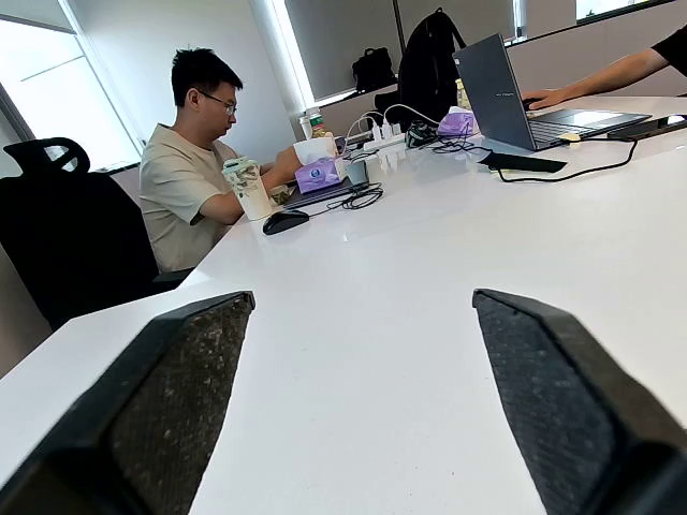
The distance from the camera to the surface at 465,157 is 84.8 centimetres.
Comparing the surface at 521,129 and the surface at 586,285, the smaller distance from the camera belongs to the surface at 586,285.
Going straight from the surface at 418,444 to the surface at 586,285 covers 22.2 centimetres.
